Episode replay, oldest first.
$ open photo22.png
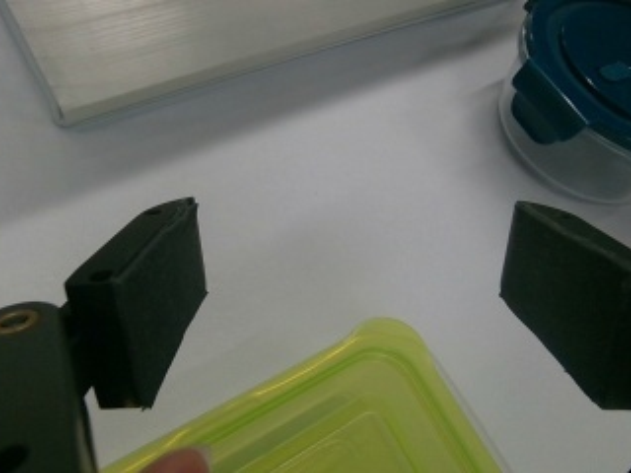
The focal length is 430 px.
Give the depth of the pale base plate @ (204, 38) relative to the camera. 27.2 centimeters
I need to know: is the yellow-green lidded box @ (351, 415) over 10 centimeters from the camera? yes
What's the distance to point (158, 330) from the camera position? 8.5 centimeters
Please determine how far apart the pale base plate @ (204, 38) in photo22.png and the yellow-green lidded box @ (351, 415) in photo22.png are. 23.8 centimeters
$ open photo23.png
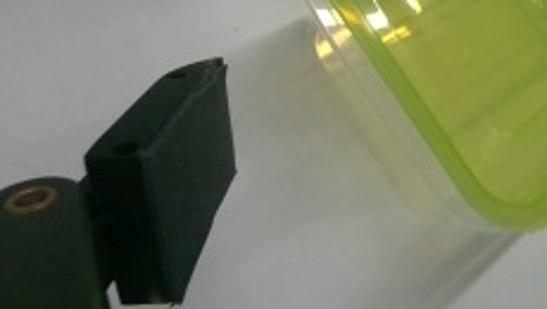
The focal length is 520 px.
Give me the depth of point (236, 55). 17.9 centimeters
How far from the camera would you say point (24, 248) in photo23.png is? 6.7 centimeters
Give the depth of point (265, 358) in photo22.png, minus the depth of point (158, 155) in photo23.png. 12.1 centimeters
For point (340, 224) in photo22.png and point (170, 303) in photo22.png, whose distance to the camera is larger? point (340, 224) in photo22.png
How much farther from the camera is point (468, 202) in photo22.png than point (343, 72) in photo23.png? 7.6 centimeters
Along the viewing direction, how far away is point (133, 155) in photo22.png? 23.9 centimeters
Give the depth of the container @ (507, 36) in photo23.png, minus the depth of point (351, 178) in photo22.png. -4.8 centimeters
